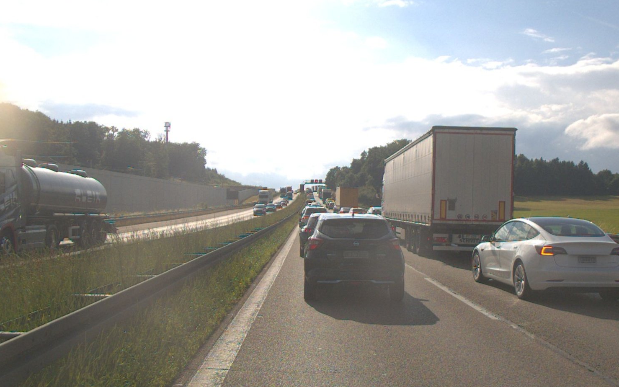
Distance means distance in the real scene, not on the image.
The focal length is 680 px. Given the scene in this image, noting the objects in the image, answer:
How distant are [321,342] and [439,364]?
1.59m

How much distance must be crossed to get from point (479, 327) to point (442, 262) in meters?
11.4

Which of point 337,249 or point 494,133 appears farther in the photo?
point 494,133

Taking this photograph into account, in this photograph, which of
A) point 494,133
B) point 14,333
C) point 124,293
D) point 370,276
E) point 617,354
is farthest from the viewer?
point 494,133

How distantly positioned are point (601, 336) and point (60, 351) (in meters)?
6.42

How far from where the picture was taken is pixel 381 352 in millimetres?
7286

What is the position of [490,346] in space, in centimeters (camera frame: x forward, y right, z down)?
(759, 205, 165)

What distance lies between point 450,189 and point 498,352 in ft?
44.7

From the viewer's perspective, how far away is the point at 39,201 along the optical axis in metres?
25.1

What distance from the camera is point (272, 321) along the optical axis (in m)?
9.35

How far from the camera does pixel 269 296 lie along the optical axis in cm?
1200

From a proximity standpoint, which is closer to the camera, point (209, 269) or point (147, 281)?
point (147, 281)

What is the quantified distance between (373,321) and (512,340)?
212 centimetres

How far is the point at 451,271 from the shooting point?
1731 centimetres

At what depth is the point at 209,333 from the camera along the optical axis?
8253 mm

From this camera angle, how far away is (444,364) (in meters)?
6.79

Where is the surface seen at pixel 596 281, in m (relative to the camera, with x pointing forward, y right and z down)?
(11.27, 4.84, 1.42)

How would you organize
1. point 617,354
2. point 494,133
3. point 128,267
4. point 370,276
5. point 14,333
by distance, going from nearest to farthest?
point 14,333, point 617,354, point 128,267, point 370,276, point 494,133

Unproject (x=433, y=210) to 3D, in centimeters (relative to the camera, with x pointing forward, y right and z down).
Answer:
(2048, 379, 47)

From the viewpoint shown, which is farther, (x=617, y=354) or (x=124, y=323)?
(x=617, y=354)

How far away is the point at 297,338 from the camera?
814 centimetres

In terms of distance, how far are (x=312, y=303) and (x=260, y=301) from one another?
2.92ft

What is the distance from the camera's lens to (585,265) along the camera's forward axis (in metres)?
11.3
